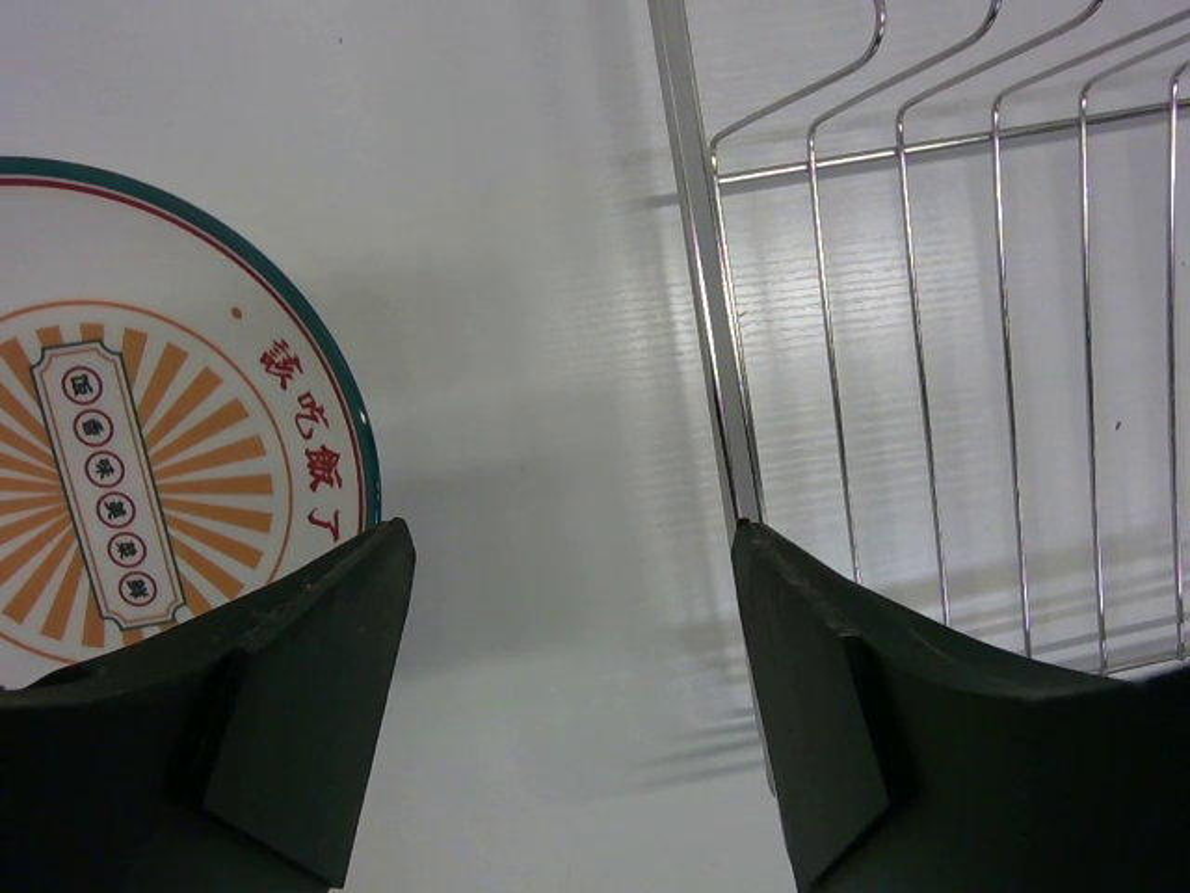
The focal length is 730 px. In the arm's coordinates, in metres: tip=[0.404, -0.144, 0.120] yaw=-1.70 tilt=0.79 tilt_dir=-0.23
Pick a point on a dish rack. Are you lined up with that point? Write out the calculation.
Dish rack: pixel (716, 335)
Where the gripper would land if it went straight down: (550, 474)
Gap right in the picture ≈ 0.057 m
Gap up in the picture ≈ 0.048 m
Picture right, in the arm's axes = (cos(yaw), sin(yaw)) = (cos(-1.70), sin(-1.70)) = (-0.129, -0.992)
Picture up, in the arm's axes = (-sin(yaw), cos(yaw)) = (0.992, -0.129)
Move = gap right × picture right + gap up × picture up = 0.057 × (-0.129, -0.992) + 0.048 × (0.992, -0.129) = (0.040, -0.063) m
Target = tip + move = (0.404, -0.144) + (0.040, -0.063) = (0.444, -0.207) m
Distance to move = √(0.040² + (-0.063)²) = 0.075 m
Lined up (within 0.02 m)? 0.075 ≥ 0.02, so no
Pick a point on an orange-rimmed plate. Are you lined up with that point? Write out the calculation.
Orange-rimmed plate: pixel (131, 467)
Where the gripper would land if it went straight down: (550, 474)
Gap right in the picture ≈ -0.140 m
Gap up in the picture ≈ 0.005 m
Picture right, in the arm's axes = (cos(yaw), sin(yaw)) = (cos(-1.70), sin(-1.70)) = (-0.129, -0.992)
Picture up, in the arm's axes = (-sin(yaw), cos(yaw)) = (0.992, -0.129)
Move = gap right × picture right + gap up × picture up = -0.140 × (-0.129, -0.992) + 0.005 × (0.992, -0.129) = (0.023, 0.138) m
Target = tip + move = (0.404, -0.144) + (0.023, 0.138) = (0.427, -0.006) m
Distance to move = √(0.023² + 0.138²) = 0.140 m
Lined up (within 0.02 m)? 0.140 ≥ 0.02, so no
